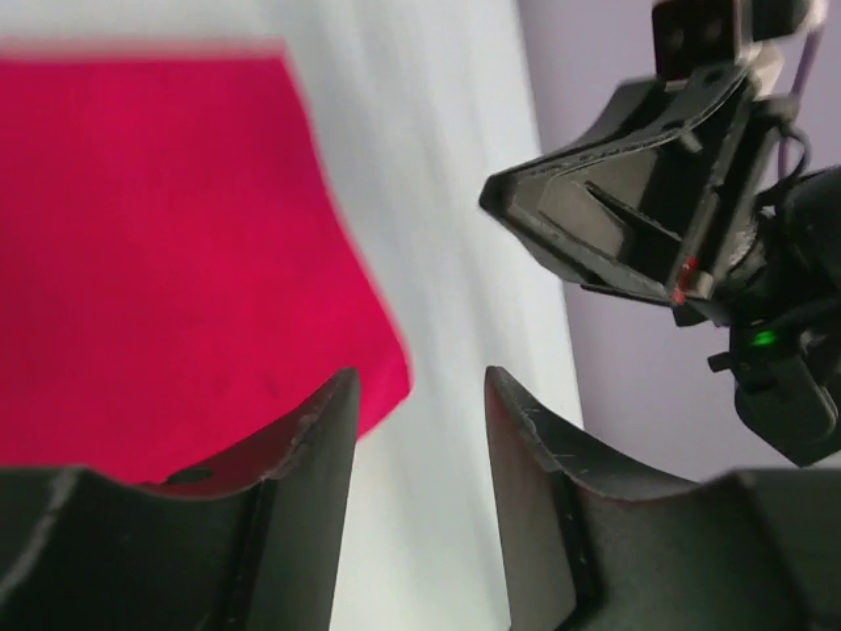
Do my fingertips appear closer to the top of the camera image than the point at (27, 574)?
Yes.

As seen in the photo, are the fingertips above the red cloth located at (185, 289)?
No.

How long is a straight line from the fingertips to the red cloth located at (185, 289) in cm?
I'd put it at 12.4 cm.

